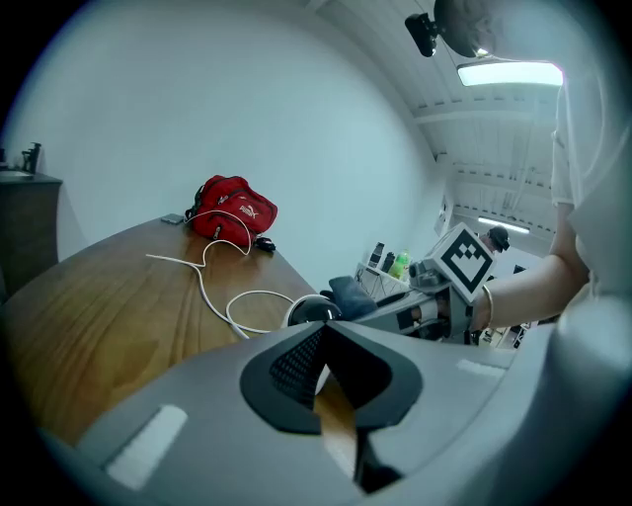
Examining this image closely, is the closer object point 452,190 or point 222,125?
point 222,125

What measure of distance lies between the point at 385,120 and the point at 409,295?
172.7cm

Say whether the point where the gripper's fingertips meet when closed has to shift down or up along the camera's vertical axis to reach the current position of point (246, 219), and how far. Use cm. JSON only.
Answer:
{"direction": "up", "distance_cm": 18.7}

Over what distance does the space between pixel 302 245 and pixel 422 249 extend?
1934 mm

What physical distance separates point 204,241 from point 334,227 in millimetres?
900

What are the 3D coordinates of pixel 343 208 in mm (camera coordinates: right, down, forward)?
(189, -349, 1163)

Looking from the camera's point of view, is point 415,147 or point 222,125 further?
point 415,147

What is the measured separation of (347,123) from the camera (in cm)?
93.4

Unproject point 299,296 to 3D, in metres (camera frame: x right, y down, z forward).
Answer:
(-0.052, 0.118, 0.377)

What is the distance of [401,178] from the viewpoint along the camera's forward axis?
1.462 metres

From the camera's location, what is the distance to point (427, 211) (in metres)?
1.941

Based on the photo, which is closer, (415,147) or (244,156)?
(244,156)

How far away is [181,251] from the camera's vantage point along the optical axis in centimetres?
32.3

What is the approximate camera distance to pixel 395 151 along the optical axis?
51.04 inches

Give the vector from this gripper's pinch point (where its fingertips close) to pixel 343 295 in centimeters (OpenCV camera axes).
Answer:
(2.2, 0.1, 7.2)

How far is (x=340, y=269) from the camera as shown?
1.359m

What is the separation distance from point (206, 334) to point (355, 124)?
1.463 m

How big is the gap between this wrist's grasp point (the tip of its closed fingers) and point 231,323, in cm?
17.6

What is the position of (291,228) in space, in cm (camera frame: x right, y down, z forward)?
(-18.7, -15.4, 98.9)

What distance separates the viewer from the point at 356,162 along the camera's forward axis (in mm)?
1097

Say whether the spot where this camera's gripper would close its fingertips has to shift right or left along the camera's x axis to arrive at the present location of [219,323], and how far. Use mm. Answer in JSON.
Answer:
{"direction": "left", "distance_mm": 158}

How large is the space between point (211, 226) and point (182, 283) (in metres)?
0.359

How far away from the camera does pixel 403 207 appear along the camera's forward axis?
64.06 inches

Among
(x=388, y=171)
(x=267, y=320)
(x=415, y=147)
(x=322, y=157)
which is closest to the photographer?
(x=267, y=320)

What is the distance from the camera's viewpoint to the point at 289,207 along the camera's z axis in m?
0.934

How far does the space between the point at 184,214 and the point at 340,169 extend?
1.055 meters

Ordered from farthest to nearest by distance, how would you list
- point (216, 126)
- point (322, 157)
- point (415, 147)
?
point (415, 147)
point (322, 157)
point (216, 126)
